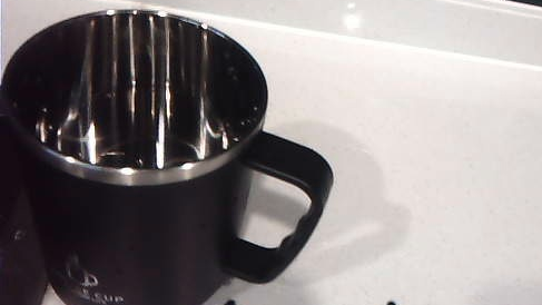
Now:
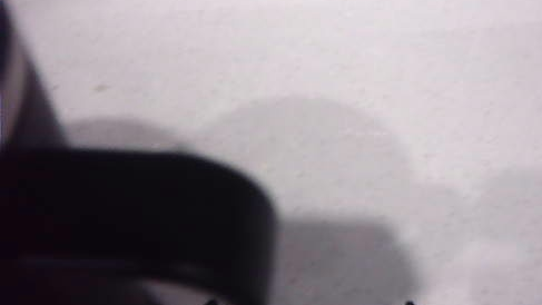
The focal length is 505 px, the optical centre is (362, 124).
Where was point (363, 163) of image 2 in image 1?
[355, 166]
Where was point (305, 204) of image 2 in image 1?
hidden
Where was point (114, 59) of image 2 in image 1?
hidden
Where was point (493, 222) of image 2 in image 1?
[423, 213]
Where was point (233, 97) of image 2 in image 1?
[282, 111]
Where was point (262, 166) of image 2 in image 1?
hidden
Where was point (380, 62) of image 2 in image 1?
[375, 109]
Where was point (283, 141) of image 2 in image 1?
[309, 143]
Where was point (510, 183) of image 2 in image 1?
[438, 195]
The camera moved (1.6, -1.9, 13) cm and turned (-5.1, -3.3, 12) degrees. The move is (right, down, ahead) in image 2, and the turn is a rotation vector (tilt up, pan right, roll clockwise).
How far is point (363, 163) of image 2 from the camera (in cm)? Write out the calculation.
Match in image 1: (355, 166)
Lens distortion: small
Without the rotation = (355, 166) rotated by (5.1, 3.3, -12) degrees = (388, 119)
Disparity in y = 119 − 163 = -44 px
Pixels from centre = 119 − 124 = -5 px
Depth = (focal length × move down − pixels from centre × move ahead) / disparity = (505 × (-1.9) − (-5) × 13) / (-44) = (-959.5 − (-65)) / (-44) = -894.5 / (-44) = 20.3 cm
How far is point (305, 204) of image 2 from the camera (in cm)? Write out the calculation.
Match in image 1: hidden, so can't triangulate
Estimated depth ≈ 18.2 cm
